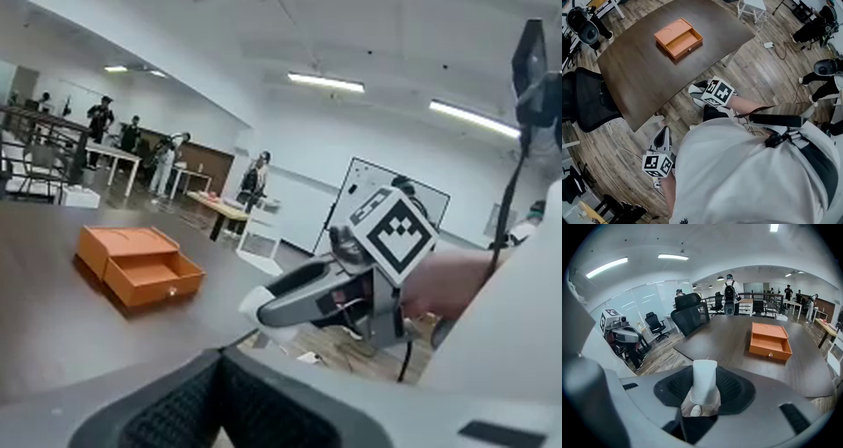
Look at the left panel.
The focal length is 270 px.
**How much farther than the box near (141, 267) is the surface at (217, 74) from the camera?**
3.91 meters

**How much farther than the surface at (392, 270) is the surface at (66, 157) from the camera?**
2.37 meters

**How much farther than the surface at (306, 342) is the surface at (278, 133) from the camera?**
3.38 meters

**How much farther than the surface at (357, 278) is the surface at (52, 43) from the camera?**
3.12 meters

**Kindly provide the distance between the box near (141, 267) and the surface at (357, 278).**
0.60 meters

